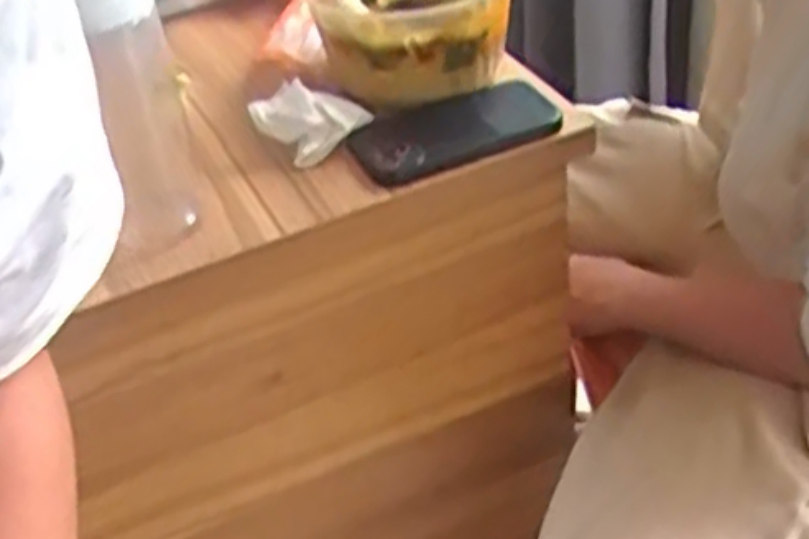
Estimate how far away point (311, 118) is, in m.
0.771
